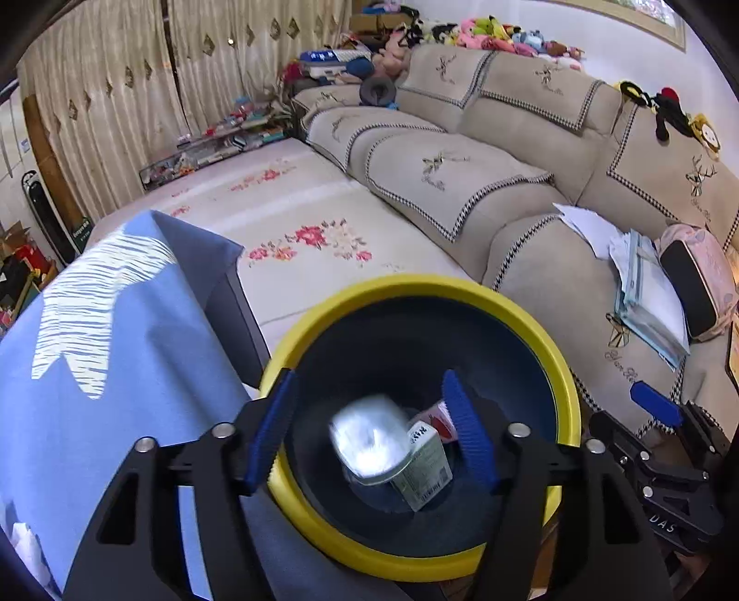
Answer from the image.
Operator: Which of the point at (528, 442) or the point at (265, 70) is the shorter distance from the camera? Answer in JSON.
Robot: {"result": "point at (528, 442)"}
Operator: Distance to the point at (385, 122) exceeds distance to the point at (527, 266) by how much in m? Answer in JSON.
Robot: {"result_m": 0.576}
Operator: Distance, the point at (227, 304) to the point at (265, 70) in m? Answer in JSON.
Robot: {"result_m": 2.416}
